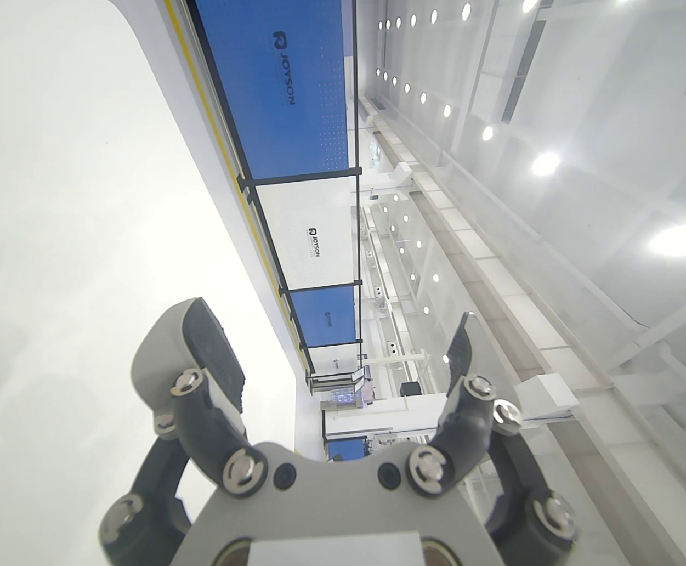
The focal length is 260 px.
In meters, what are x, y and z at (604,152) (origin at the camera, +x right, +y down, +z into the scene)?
(2.317, -1.159, 2.256)

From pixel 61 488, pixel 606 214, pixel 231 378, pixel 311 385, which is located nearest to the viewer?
pixel 231 378

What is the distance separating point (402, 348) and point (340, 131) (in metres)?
4.114

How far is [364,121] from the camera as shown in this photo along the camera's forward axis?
6256 mm

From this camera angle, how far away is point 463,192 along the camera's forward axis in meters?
4.296

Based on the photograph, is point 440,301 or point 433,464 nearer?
point 433,464

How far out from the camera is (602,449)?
2059 mm

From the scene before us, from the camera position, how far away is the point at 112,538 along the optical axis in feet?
0.167

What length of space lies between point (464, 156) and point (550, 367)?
3.265 m

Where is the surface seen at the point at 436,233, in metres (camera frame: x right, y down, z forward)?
(1.722, -0.904, 4.767)

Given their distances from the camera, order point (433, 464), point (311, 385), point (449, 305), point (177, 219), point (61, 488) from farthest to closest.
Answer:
point (449, 305) → point (311, 385) → point (177, 219) → point (61, 488) → point (433, 464)

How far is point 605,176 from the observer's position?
227.6 cm

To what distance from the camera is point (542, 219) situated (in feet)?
9.760

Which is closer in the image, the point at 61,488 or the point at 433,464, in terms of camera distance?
the point at 433,464

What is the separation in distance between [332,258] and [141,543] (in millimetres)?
2645

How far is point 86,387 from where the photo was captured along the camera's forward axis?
193 mm

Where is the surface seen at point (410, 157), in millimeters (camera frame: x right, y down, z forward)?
(1398, -2596, 5434)

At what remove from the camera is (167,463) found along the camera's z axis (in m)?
0.072

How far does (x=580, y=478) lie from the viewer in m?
2.339

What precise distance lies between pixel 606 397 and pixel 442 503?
11.655 ft

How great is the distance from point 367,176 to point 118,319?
215.00 inches

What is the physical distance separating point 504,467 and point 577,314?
3572mm
